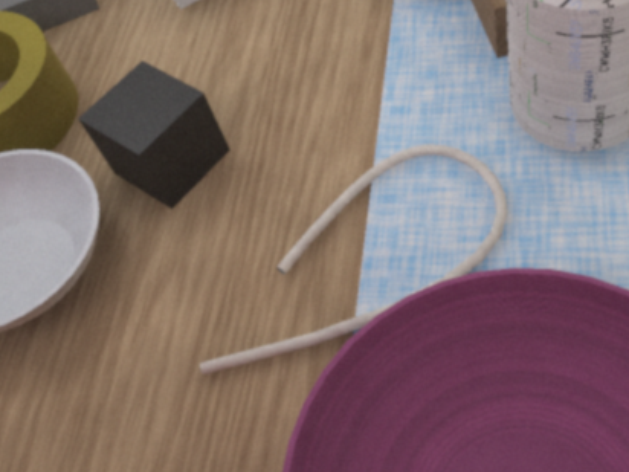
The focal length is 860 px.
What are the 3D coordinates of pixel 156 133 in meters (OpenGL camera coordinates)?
(-0.088, 0.058, -0.495)

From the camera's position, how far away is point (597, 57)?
41.9 centimetres

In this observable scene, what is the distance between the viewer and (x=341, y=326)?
17.86 inches

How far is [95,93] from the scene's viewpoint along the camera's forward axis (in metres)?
0.603

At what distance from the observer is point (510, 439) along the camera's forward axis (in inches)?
15.86

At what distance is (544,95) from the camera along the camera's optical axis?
457mm

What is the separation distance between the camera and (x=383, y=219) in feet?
1.617

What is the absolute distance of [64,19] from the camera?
64.9 cm

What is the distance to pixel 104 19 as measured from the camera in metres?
0.646

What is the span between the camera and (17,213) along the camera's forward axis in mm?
547
